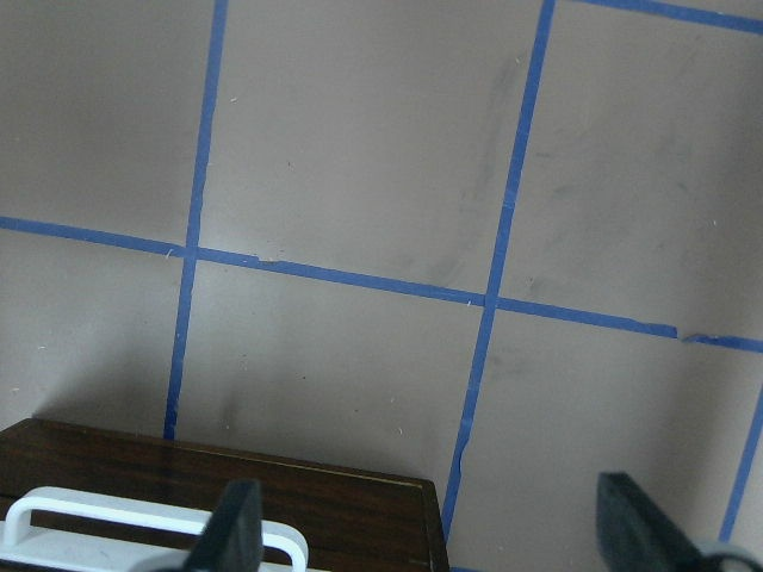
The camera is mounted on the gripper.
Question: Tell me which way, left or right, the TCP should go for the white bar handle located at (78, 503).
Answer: That's left.

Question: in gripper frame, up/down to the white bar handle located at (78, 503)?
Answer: Around 7.3 centimetres down, I think.

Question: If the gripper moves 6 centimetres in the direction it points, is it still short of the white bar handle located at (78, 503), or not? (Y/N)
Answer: Y

